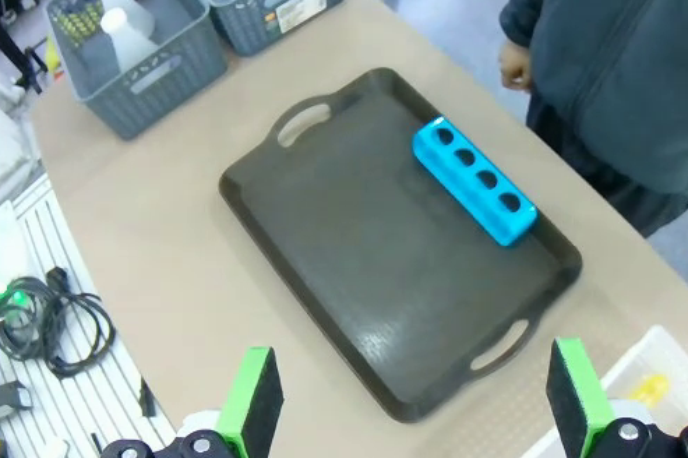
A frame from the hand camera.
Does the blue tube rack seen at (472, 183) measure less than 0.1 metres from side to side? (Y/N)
Y

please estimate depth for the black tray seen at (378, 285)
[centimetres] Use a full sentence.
From the viewpoint of this photo, the black tray seen at (378, 285) is 58.9 centimetres away.

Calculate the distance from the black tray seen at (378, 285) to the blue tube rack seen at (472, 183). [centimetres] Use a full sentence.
As the crow flies, the black tray seen at (378, 285) to the blue tube rack seen at (472, 183) is 16.0 centimetres.

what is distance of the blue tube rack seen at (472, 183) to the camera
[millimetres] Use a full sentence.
The z-distance from the camera to the blue tube rack seen at (472, 183) is 577 millimetres.

